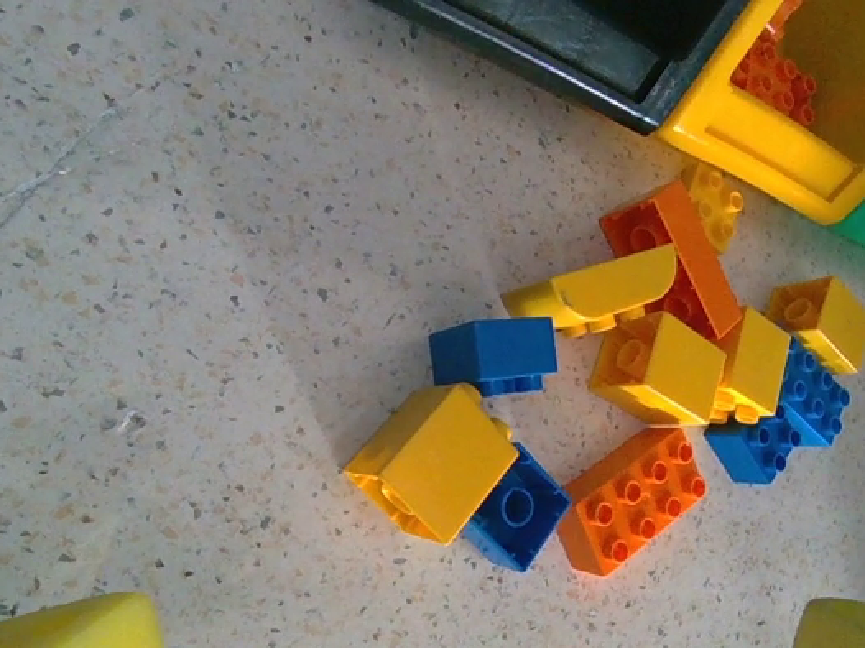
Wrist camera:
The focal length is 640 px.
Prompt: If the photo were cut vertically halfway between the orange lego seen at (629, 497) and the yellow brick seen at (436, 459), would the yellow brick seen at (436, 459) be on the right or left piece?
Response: Left.

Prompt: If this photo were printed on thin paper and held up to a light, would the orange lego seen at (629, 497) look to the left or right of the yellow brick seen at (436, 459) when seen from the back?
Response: Left.

